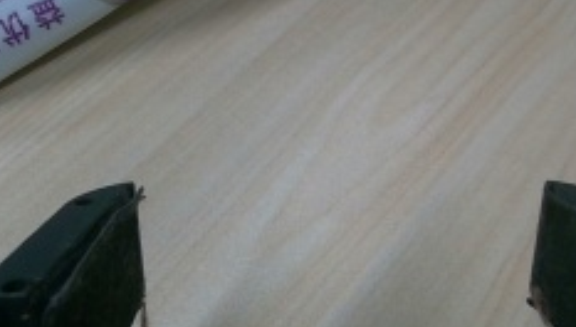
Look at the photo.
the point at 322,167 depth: 0.147 m
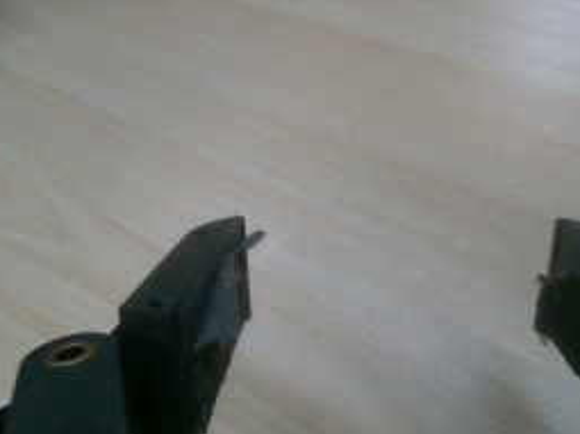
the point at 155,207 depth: 0.170 m
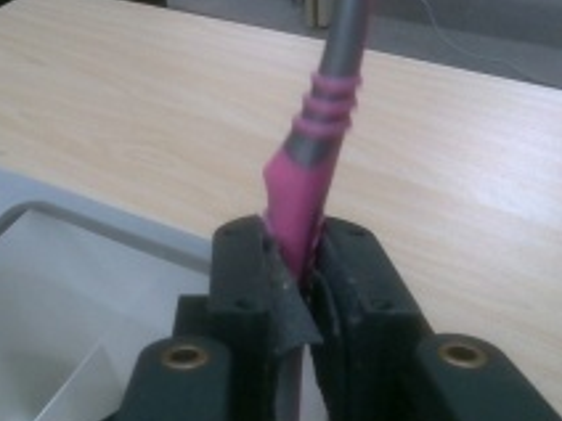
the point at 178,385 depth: 0.063 m
